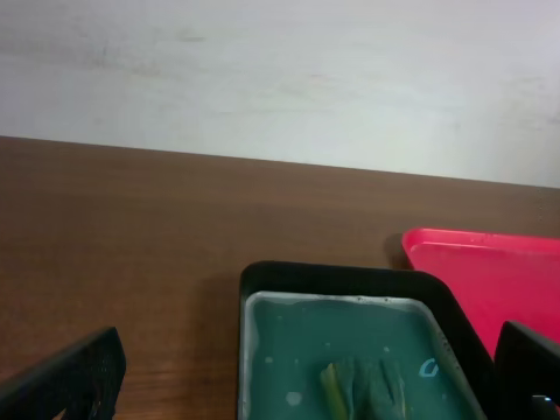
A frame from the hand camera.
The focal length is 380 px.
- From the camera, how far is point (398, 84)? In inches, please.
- 23.3 inches.
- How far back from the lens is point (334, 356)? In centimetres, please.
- 29.9 centimetres.
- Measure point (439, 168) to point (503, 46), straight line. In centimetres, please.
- 22.1 centimetres.
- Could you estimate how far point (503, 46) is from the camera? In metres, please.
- 0.575 metres.
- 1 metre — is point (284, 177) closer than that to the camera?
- Yes.
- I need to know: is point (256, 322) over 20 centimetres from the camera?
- Yes.
